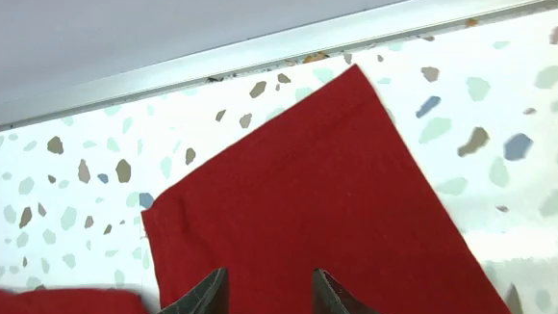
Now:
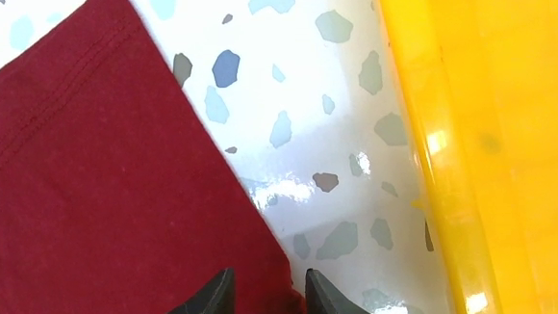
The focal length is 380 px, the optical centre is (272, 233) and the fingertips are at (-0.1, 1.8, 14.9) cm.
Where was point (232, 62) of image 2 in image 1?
[523, 143]
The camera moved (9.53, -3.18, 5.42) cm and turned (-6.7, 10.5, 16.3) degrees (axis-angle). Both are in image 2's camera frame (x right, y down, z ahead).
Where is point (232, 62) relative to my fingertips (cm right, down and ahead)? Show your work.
Same point in image 1: (523, 143)
Lens distortion: small
Without the rotation = (523, 143) rotated by (6.7, -10.5, -16.3) degrees = (404, 50)
Disparity in x = 404 - 232 = 172 px
Pixels from centre = 404 - 272 = 132 px
Depth = (focal length * move right - pixels from centre * move ahead) / disparity = (380 * 9.53 - 132 * 5.42) / 172 = (3621.4 - 715.44) / 172 = 2905.96 / 172 = 16.9 cm
Right of the camera = (x - centre x) * depth / focal length = (232 - 272) * 16.9 / 380 = -1.8 cm
Down from the camera = (y - centre y) * depth / focal length = (62 - 233) * 16.9 / 380 = -7.6 cm
From the fingertips = (right, down, depth) - fingertips = (-1.8, -7.6, 16.9) - (-0.1, 1.8, 14.9) = (-1.7, -9.4, 2.0) cm
Between the fingers? no
